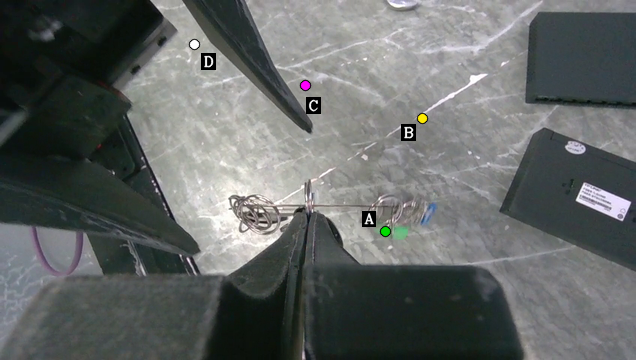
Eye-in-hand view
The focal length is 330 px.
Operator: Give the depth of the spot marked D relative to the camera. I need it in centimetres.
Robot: 46.2 cm
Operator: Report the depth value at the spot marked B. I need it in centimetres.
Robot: 39.4 cm
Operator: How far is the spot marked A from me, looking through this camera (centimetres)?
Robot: 38.3 cm
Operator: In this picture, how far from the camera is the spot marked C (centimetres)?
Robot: 42.5 cm
